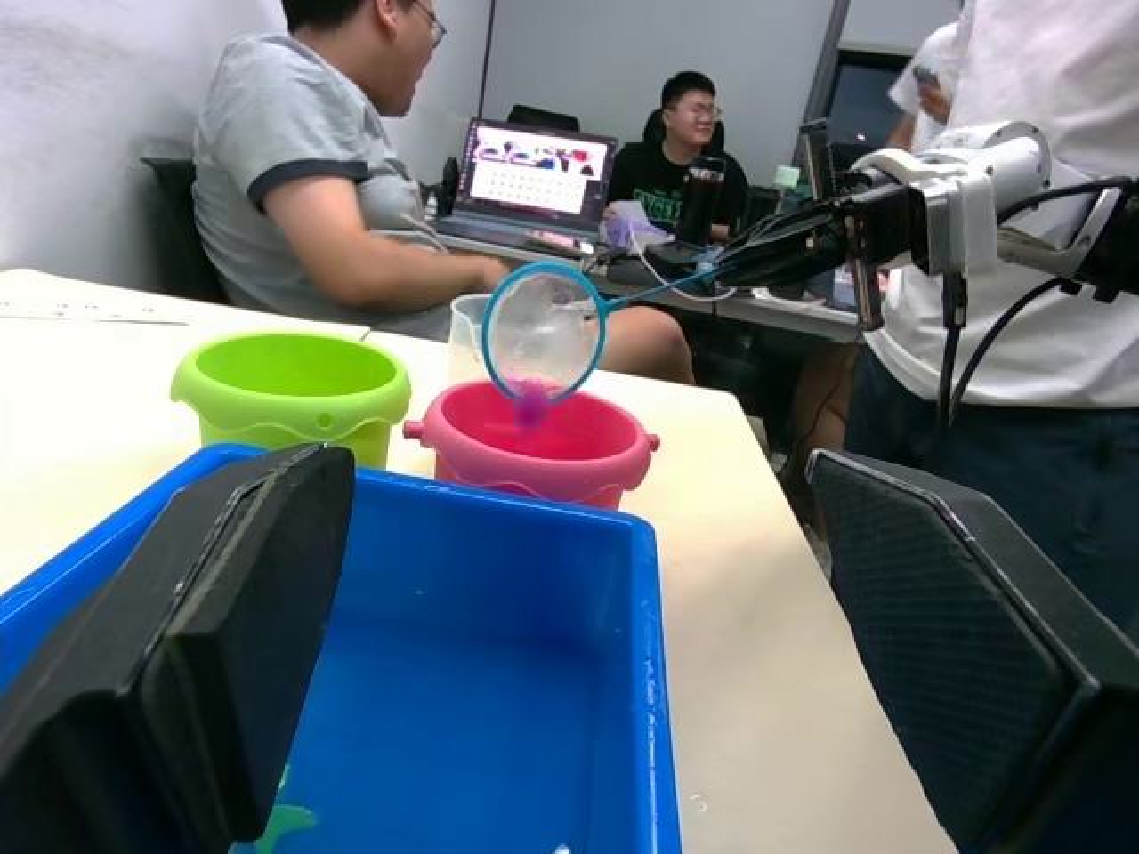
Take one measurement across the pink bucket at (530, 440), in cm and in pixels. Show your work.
Real size ≈ 12.3 cm
Opposite edges: (416, 421), (649, 460)
Size in pixels = √((649 - 416)² + (460 - 421)²) = 236 px
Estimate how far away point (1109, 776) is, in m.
0.056
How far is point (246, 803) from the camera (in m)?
0.065
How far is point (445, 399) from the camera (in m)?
0.382
